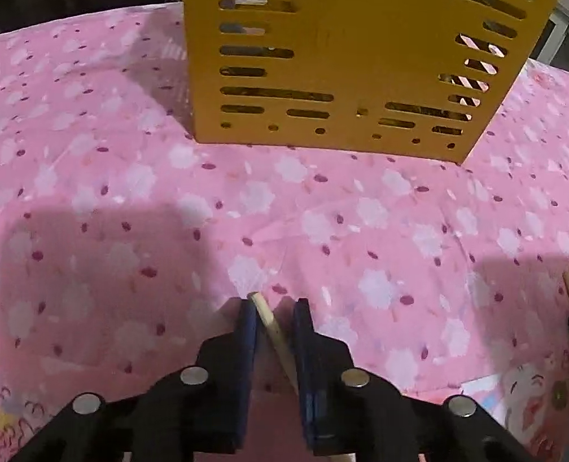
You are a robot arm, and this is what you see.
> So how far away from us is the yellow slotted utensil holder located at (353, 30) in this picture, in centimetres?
11.7 cm
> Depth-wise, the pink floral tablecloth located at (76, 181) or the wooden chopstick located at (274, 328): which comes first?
the wooden chopstick
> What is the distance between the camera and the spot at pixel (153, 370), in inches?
4.4 in
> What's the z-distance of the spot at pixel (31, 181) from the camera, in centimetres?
14.3 cm
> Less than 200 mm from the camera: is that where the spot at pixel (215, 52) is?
yes
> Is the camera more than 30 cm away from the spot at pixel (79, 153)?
no
